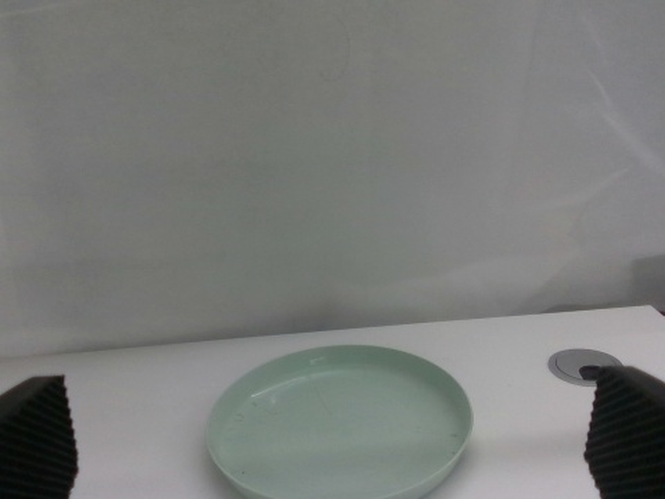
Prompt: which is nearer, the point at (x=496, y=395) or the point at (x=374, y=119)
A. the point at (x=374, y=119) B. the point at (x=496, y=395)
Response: B

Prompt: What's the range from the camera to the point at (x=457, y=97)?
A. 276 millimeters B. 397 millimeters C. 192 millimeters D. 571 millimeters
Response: D

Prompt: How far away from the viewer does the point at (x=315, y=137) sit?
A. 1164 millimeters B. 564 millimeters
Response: B

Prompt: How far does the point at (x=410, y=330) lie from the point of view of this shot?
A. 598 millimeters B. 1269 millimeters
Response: A

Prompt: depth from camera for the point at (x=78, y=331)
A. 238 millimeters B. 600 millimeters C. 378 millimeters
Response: B

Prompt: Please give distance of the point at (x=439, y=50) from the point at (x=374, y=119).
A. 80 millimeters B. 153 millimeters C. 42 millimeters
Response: A

